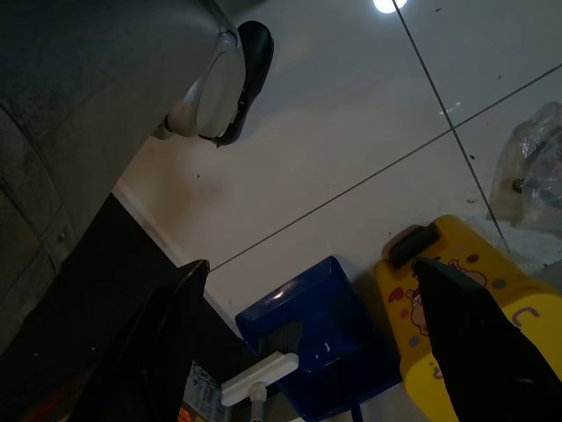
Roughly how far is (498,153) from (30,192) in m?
0.71

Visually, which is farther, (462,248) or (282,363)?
(282,363)

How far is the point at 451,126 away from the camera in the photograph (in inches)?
24.44

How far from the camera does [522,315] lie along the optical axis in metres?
0.42

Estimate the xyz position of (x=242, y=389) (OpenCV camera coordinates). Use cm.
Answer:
(-7.7, 37.4, 72.6)

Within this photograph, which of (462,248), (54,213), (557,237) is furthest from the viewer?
(557,237)

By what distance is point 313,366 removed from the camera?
0.80 metres

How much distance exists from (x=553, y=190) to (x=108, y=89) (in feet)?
2.16

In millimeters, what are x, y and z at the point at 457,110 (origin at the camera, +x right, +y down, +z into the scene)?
(309, -170, 611)

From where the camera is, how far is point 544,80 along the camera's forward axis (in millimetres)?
582

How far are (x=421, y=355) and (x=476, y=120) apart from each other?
1.352 ft

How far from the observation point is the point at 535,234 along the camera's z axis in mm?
674

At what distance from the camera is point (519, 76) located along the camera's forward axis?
1.916 ft

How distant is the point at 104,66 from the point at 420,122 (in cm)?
60.1

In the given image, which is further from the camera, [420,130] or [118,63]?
[420,130]

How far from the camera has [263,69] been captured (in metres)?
0.56

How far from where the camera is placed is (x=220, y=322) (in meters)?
0.79

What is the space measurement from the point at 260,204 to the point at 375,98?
0.28 metres

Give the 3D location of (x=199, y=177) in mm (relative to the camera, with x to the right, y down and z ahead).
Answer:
(-152, -58, 667)

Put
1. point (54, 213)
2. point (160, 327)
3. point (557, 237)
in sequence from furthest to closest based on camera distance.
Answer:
point (557, 237), point (54, 213), point (160, 327)

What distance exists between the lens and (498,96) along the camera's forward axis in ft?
1.96

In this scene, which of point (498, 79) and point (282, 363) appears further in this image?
point (282, 363)

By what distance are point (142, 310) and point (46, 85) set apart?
0.07 metres
